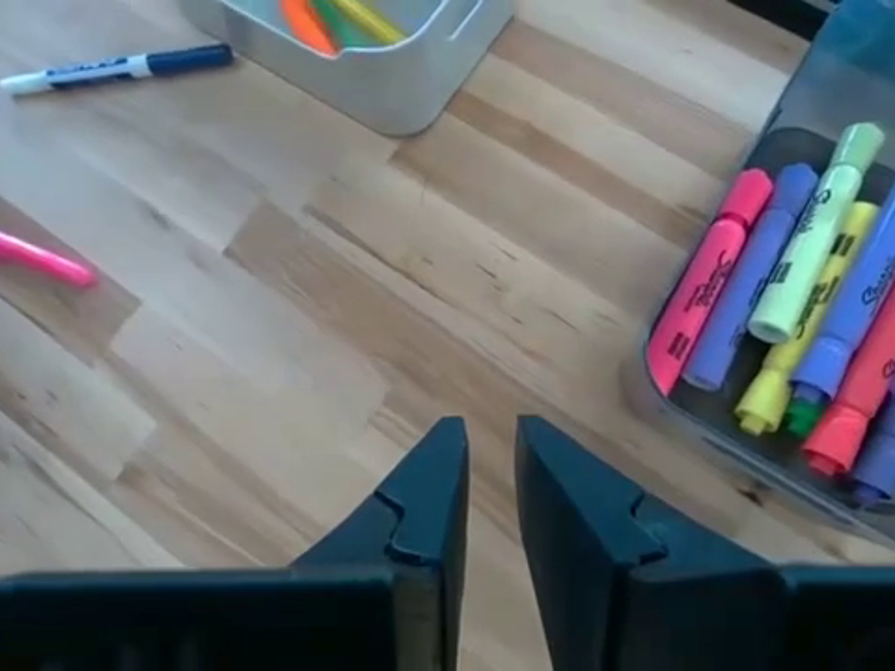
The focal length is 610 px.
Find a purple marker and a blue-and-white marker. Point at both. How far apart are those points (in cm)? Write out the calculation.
Purple marker: pixel (711, 360), depth ≈ 26.9 cm
Blue-and-white marker: pixel (163, 64), depth ≈ 34.0 cm
Gap in the image plane ≈ 32.3 cm
Depth gap = 34.0 − 26.9 = 7.1 cm
Total distance = √(gap in the image plane² + depth gap²) = √(32.3² + 7.1²) = 33.1 cm
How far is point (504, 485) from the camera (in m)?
0.285
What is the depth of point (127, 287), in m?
0.320
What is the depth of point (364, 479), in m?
0.290
